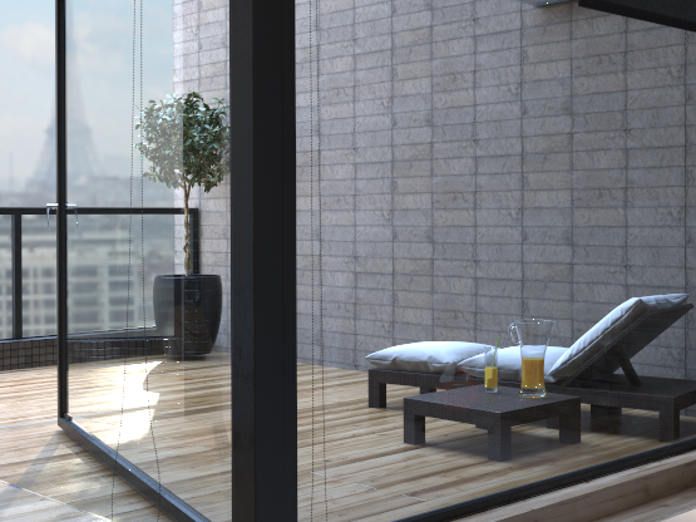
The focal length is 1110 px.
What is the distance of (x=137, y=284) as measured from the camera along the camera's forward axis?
13.4ft

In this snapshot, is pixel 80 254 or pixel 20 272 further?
pixel 20 272

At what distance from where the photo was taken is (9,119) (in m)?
41.5

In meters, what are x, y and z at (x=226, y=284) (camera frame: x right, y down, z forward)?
(-0.35, 0.07, 3.21)

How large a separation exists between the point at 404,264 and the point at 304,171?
48 centimetres

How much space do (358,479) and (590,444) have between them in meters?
1.16

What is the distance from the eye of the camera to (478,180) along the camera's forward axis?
360 centimetres

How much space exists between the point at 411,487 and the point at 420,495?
5cm

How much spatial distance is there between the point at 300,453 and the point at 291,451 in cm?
7

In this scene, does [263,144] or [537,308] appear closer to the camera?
[263,144]

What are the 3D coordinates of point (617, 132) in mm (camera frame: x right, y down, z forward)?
(1016, -484, 4139)

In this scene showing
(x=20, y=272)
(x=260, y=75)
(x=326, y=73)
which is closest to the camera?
(x=260, y=75)

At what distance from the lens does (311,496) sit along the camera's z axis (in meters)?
3.15

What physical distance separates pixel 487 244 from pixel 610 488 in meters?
1.02

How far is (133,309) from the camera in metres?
4.12

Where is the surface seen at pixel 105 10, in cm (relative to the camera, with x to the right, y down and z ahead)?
(-96, -99, 443)

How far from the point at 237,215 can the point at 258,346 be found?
0.36m

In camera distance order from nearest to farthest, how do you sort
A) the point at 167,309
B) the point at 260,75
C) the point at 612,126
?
the point at 260,75
the point at 167,309
the point at 612,126

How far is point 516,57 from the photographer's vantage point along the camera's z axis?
3720 millimetres

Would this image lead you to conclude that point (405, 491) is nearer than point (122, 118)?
Yes

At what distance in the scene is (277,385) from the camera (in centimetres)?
300

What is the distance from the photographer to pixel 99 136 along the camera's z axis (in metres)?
4.55

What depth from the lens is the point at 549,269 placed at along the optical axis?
12.7ft
